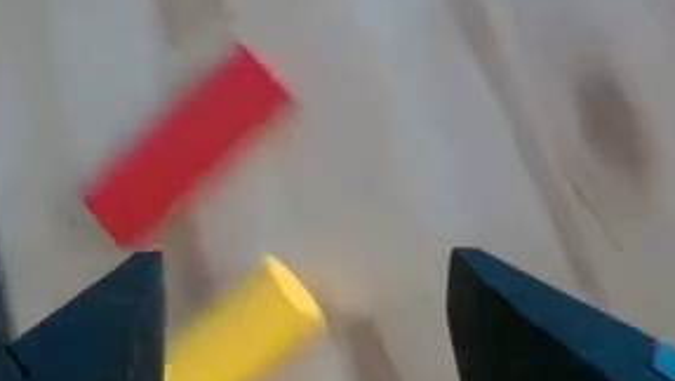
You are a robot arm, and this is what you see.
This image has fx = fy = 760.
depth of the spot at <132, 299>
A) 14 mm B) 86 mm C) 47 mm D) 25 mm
B
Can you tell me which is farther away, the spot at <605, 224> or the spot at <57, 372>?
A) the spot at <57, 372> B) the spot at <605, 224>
B
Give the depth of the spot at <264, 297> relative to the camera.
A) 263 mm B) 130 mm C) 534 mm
A
